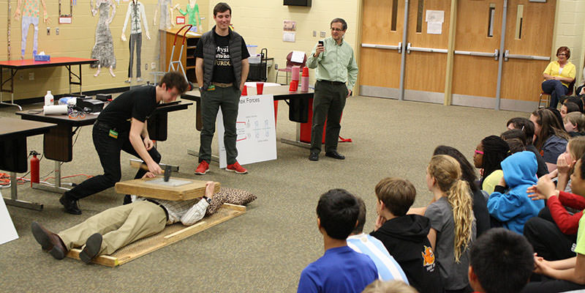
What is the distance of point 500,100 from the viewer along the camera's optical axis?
10742mm

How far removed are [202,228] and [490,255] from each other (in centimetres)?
296

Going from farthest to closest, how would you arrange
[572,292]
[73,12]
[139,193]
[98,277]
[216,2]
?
1. [216,2]
2. [73,12]
3. [139,193]
4. [98,277]
5. [572,292]

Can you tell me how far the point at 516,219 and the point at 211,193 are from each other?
2103mm

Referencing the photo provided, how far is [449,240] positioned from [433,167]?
1.20 ft

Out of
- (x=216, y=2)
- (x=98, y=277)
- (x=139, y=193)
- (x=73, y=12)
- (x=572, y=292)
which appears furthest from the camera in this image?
(x=216, y=2)

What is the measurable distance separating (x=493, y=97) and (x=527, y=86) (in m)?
0.60

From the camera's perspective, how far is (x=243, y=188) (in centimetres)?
566

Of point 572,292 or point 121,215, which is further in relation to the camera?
point 121,215

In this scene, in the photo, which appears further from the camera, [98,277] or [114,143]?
[114,143]

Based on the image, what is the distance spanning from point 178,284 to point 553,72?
7868mm

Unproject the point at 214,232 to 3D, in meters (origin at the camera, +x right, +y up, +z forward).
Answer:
(-0.57, -0.62, 4.50)

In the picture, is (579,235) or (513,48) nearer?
(579,235)

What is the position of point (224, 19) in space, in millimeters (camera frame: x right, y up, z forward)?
(-638, 1184, 5777)

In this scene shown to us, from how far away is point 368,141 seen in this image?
791 centimetres

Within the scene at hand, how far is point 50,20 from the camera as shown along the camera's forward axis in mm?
9555

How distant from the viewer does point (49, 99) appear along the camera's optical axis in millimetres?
5617

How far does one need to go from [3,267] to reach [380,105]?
26.2 feet

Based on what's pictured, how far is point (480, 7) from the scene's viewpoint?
10617 mm

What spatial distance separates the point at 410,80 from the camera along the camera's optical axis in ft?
37.7

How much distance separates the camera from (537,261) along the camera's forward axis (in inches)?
110

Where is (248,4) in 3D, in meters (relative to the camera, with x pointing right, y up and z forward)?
(-0.88, 2.86, 12.51)

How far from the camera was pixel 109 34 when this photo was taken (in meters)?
10.6
